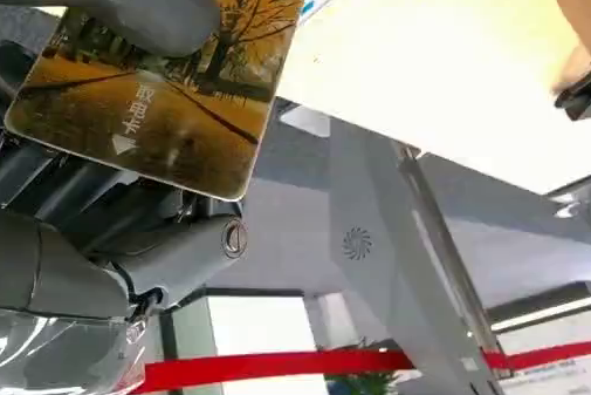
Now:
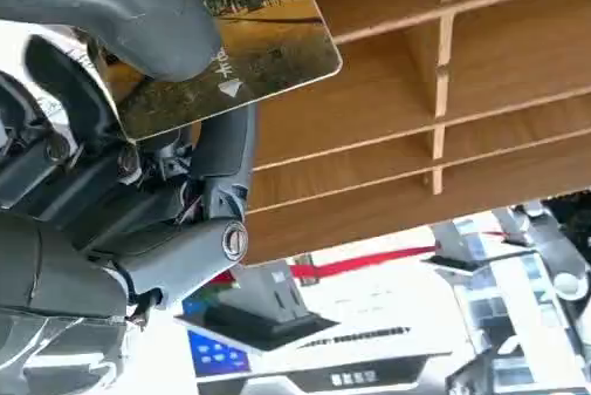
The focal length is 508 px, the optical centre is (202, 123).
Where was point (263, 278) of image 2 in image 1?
[453, 367]
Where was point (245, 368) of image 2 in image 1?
out of view
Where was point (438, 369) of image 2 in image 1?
out of view
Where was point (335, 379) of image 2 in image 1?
out of view
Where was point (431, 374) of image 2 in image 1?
out of view
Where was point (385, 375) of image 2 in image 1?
out of view
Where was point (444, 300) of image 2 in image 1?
out of view
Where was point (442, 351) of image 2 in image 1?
out of view
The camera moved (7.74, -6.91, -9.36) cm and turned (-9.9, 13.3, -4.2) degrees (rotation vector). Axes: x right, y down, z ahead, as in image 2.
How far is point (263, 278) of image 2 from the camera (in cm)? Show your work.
Match in image 1: (453, 367)
Lens distortion: small
Without the rotation = (453, 367) rotated by (9.9, -13.3, 4.2) degrees = (296, 264)
Disparity in x = 296 − 263 = 33 px
Pixels from centre = 296 − 202 = 94 px
Depth = (focal length × move right − pixels from centre × move ahead) ÷ disparity = (508 × 7.74 − 94 × (-9.36)) ÷ 33 = (3931.92 − (-879.84)) ÷ 33 = 4811.76 ÷ 33 = 145.8 cm
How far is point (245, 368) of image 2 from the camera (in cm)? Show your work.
Match in image 1: out of view, so can't triangulate
Estimated depth ≈ 823.5 cm
